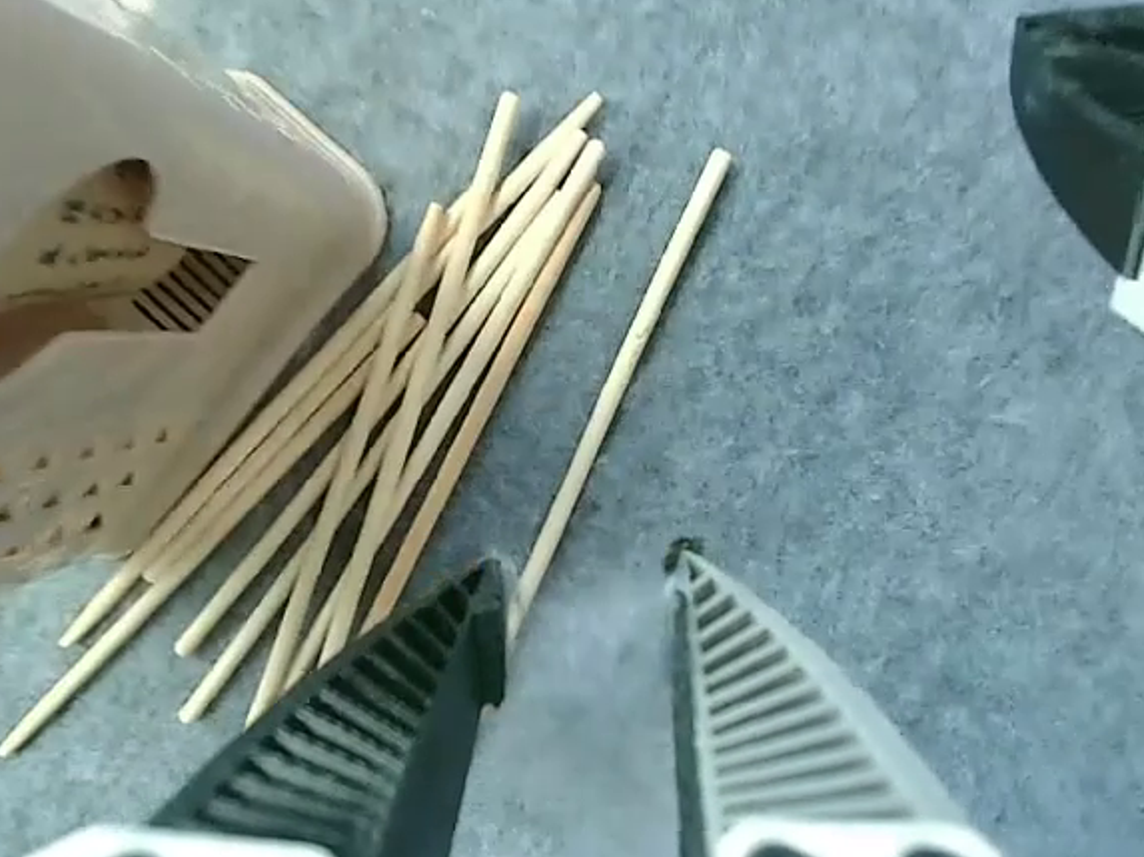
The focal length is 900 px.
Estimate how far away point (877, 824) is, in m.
0.08
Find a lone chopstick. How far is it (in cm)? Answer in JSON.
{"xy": [627, 368], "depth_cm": 24.2}
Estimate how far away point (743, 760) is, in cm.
9.0
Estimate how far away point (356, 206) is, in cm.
24.1
